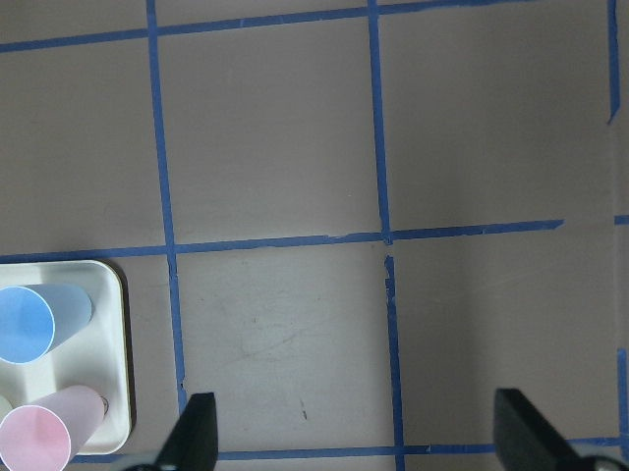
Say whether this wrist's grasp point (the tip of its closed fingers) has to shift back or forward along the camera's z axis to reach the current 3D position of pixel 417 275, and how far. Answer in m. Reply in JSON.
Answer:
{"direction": "forward", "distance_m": 0.334}

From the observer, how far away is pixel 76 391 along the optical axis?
503 millimetres

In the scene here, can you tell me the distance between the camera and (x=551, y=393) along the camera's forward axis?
0.492 metres

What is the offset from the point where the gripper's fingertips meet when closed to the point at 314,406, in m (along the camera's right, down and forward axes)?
(-0.016, 0.132, 0.350)

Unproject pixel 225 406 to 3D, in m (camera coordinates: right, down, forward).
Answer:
(-0.104, 0.192, 0.517)

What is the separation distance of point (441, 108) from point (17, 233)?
0.495 m

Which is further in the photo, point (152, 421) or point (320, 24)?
point (152, 421)

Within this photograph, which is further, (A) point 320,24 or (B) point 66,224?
(B) point 66,224

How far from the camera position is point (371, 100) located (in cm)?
48.6

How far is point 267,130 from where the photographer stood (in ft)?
1.625

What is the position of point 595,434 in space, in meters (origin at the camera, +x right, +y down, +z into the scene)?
(0.301, 0.214, 0.491)

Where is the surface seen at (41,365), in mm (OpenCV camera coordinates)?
(-317, 148, 523)

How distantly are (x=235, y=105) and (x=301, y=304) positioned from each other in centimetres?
23.0

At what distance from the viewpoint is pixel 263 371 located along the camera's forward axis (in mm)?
511

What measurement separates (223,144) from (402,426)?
0.369 m

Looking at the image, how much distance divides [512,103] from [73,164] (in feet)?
1.586

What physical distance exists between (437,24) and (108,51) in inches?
14.08

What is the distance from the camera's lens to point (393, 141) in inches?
19.20

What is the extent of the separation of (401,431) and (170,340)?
0.912 feet

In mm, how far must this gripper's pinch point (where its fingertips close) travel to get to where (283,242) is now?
349

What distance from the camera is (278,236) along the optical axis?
502mm

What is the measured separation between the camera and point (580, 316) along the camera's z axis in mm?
486

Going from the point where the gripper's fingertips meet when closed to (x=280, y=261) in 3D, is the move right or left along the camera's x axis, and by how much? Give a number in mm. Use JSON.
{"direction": "left", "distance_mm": 53}

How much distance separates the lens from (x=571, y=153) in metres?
0.476
